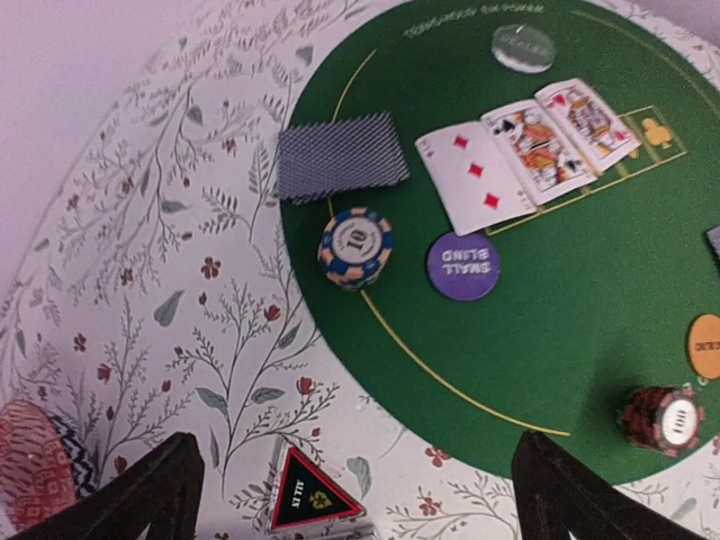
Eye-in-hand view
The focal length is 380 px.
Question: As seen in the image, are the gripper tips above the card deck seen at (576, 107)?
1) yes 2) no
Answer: 2)

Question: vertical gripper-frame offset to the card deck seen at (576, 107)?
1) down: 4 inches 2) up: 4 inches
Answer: 2)

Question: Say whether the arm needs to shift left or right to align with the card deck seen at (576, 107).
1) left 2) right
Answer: 2)

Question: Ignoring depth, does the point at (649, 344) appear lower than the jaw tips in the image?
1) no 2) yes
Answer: 1)

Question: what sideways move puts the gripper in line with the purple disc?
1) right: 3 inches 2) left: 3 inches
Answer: 1)

